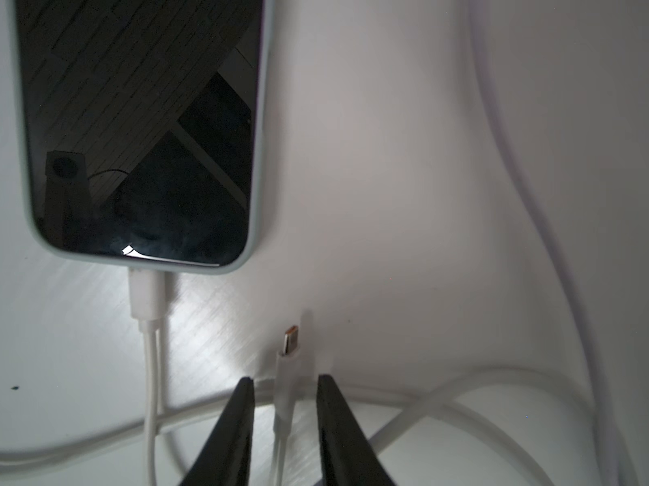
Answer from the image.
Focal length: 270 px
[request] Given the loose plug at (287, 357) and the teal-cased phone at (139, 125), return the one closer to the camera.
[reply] The teal-cased phone is nearer the lens.
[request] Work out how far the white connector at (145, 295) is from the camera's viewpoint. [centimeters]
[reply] That's 8.9 cm.
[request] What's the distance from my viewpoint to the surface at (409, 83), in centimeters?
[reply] Its depth is about 9.0 cm.
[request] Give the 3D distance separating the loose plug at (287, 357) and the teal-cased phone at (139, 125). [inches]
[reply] 3.4 in or so.
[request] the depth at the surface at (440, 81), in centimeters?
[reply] 9.1 cm or so.
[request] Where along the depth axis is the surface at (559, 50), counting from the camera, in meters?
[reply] 0.095 m or so.
